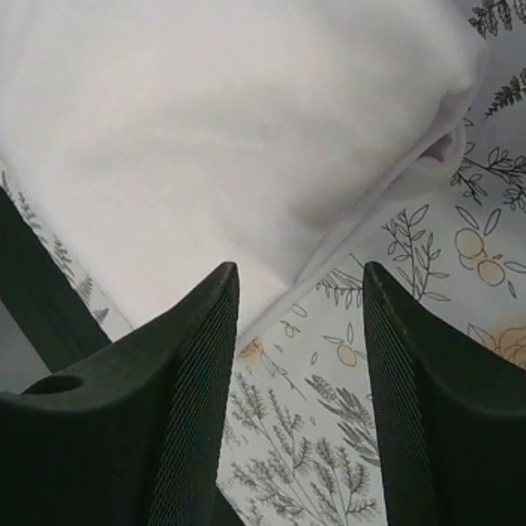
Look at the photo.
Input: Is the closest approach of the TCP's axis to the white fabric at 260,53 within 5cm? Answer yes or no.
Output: yes
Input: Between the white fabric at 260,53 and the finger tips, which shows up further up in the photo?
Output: The white fabric at 260,53.
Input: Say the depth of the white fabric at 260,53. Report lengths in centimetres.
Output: Around 15.1cm.
